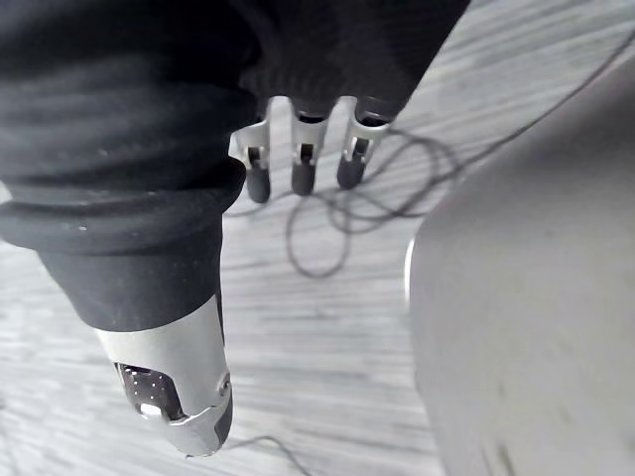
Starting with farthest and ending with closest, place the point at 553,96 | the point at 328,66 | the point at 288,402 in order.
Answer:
the point at 288,402 > the point at 553,96 > the point at 328,66

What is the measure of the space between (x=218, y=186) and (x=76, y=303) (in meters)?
0.039

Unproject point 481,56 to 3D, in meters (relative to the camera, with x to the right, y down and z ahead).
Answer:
(0.305, -0.342, 0.530)

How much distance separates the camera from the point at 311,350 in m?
0.712

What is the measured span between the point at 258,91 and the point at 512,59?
0.638m

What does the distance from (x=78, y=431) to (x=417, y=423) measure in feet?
4.881

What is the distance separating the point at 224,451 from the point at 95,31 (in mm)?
1041

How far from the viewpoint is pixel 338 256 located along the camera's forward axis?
67.2cm

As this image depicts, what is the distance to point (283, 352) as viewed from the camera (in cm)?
74.9

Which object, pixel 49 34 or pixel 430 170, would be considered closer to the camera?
pixel 49 34

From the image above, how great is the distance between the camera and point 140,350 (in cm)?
6.4

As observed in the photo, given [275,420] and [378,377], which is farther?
[275,420]

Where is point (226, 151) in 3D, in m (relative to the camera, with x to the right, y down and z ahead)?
(-0.017, -0.020, 0.061)

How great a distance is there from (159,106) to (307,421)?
2.651 ft

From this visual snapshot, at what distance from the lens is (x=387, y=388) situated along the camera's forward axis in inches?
24.58

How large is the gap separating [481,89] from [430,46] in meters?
0.582

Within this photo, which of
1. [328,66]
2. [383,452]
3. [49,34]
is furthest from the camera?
[383,452]

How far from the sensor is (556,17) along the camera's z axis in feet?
1.567

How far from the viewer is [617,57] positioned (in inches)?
17.37

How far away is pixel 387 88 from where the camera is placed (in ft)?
0.284

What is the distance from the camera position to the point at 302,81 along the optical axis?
74 mm

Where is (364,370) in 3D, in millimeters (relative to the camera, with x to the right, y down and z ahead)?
(118, 266, 648)

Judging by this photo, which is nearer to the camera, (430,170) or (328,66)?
(328,66)
